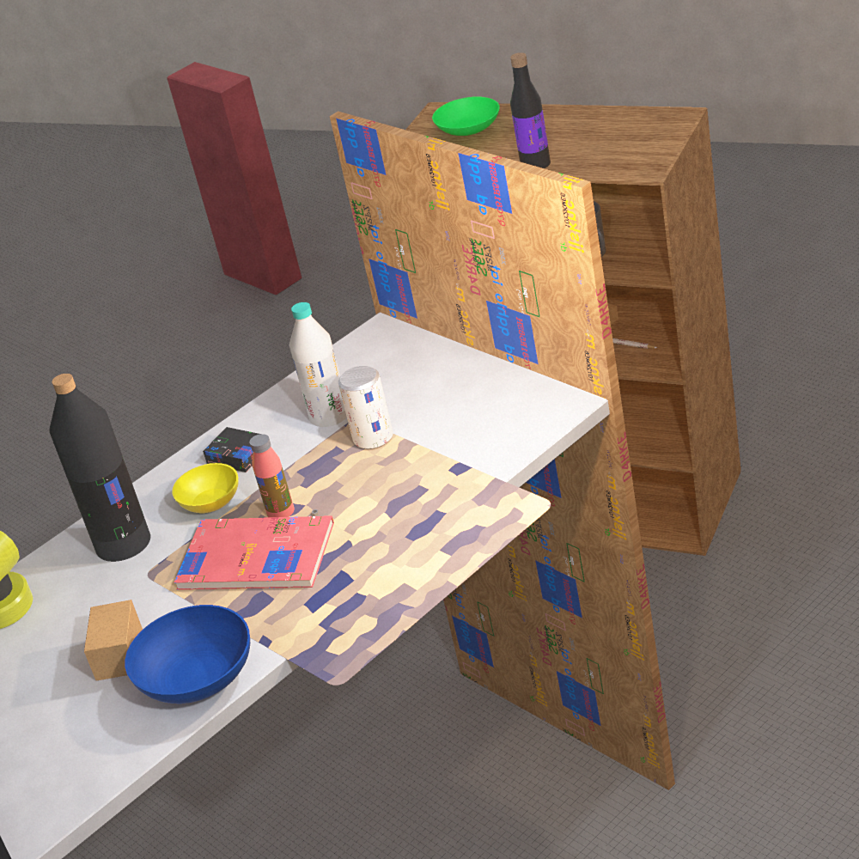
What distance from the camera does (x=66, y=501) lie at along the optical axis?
171.30 inches

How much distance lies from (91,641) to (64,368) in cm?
262.2

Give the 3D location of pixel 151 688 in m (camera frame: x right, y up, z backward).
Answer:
(-0.381, -0.355, -2.329)

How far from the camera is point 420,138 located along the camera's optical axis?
2703 millimetres

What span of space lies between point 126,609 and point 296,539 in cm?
27.9

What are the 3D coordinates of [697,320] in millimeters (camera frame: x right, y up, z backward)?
(551, 224, -3504)

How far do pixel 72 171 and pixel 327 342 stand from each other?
3500mm

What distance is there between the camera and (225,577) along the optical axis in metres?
2.496

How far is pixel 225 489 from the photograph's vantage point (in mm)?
2689

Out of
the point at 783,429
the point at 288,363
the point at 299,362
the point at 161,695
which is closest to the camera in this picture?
the point at 161,695

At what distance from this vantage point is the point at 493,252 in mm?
2713

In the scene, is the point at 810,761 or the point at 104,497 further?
the point at 810,761

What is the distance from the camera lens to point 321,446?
2.746 metres

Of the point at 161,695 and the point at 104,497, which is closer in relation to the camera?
the point at 161,695

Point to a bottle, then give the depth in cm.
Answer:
[316,368], 272.1 cm

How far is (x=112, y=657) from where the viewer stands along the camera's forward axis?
2.363 meters

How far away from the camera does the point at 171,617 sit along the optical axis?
94.31 inches

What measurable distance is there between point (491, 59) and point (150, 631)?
3.416 meters
